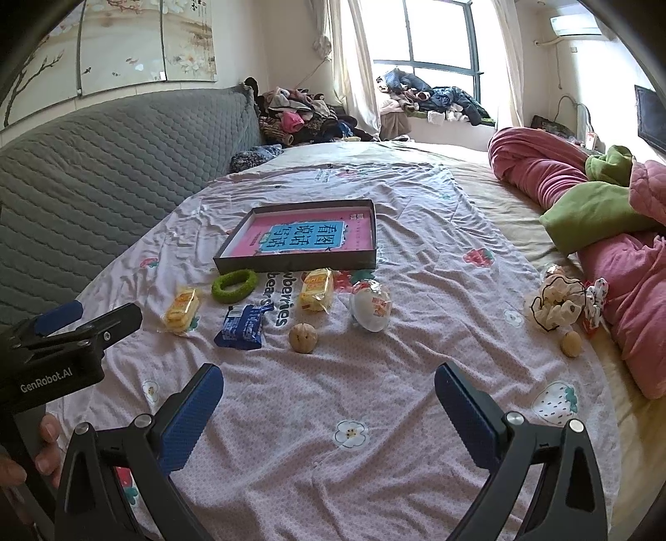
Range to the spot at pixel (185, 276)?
I'd estimate 46.2 cm.
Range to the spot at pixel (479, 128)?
I'd estimate 209.5 cm.
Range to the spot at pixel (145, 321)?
I'd estimate 36.6 cm.
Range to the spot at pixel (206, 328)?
I'd estimate 34.1 cm.
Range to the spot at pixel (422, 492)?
I'd estimate 15.9 cm.
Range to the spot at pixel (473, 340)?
I'd estimate 26.8 cm.
